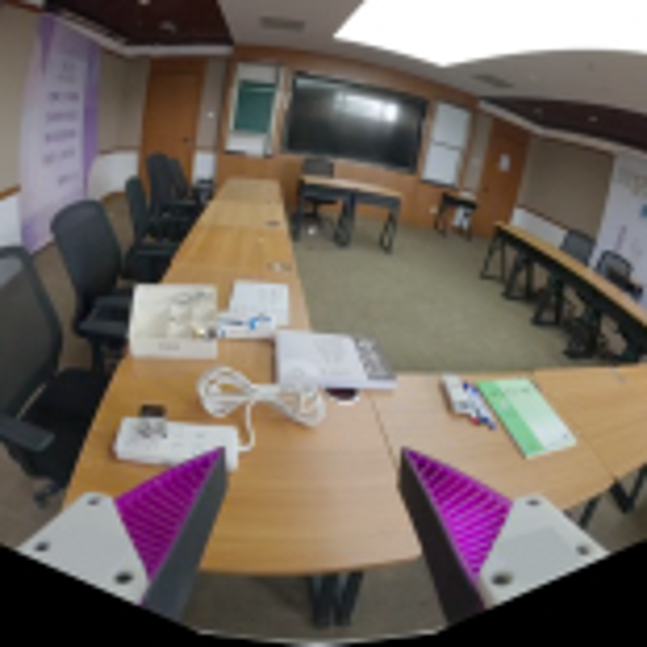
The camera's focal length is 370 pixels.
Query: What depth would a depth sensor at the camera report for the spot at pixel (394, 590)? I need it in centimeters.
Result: Roughly 103 centimeters from the viewpoint.
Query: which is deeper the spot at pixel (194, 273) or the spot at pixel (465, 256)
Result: The spot at pixel (465, 256).
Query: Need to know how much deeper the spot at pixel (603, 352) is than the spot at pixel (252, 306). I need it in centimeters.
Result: Looks like 192 centimeters.
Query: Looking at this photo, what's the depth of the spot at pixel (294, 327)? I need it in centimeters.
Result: Around 104 centimeters.
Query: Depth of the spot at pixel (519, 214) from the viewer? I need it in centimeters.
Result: Close to 662 centimeters.
